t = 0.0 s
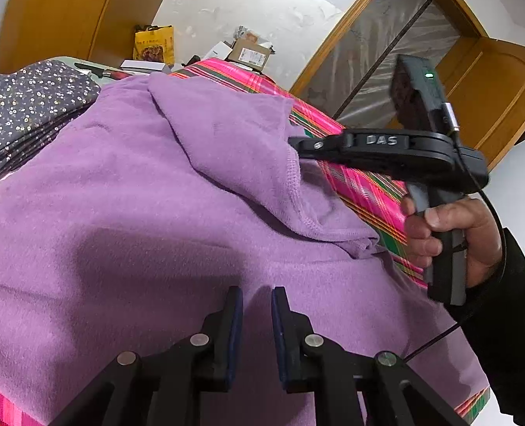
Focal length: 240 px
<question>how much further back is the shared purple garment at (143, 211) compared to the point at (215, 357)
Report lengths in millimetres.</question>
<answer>59</answer>
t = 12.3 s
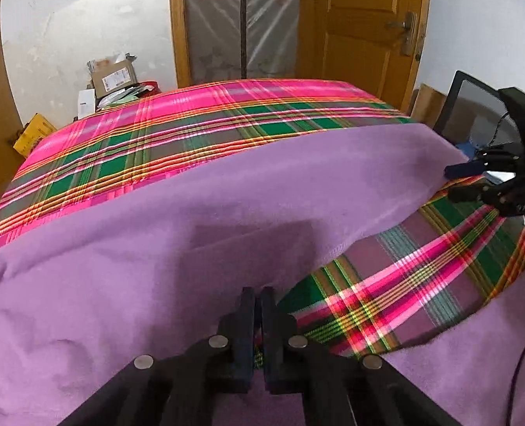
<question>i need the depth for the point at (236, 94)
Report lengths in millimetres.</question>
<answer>401</answer>
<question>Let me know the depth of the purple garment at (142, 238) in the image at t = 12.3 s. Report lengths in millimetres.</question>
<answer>154</answer>
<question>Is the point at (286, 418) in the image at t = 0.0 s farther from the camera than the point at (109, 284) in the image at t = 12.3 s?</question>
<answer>No</answer>
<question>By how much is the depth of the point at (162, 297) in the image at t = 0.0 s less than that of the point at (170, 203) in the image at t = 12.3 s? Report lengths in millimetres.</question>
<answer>59</answer>
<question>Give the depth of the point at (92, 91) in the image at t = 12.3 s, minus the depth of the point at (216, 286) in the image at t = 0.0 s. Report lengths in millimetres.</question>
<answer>664</answer>
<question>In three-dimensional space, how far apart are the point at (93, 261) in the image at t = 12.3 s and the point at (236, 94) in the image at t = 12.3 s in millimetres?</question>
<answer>371</answer>
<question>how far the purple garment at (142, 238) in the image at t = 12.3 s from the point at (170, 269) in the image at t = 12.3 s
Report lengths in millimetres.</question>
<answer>36</answer>
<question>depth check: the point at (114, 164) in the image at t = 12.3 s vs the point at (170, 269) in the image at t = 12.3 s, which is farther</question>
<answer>point at (114, 164) in the image at t = 12.3 s</answer>
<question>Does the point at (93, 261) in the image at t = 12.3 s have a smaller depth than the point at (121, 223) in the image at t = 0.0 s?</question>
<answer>No</answer>
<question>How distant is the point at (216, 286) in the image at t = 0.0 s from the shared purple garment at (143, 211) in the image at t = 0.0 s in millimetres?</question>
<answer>60</answer>
